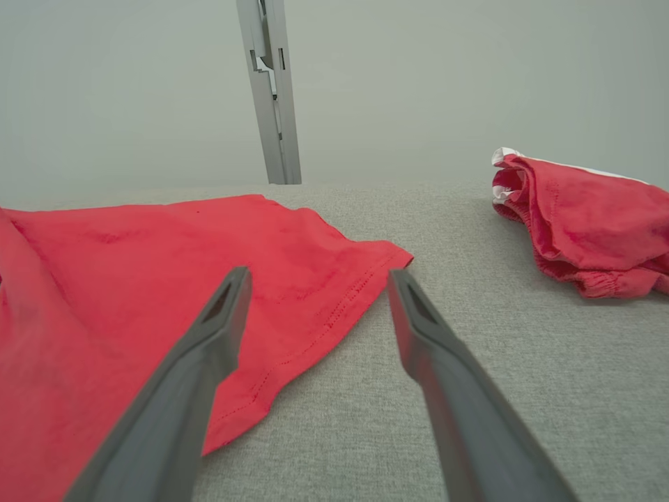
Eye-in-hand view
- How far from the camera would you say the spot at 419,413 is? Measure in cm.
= 18.4
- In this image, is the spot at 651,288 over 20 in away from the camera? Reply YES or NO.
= NO
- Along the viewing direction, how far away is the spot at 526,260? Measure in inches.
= 11.1
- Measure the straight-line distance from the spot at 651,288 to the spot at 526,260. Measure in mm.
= 76
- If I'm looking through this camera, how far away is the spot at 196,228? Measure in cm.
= 29.8
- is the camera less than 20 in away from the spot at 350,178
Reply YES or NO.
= NO
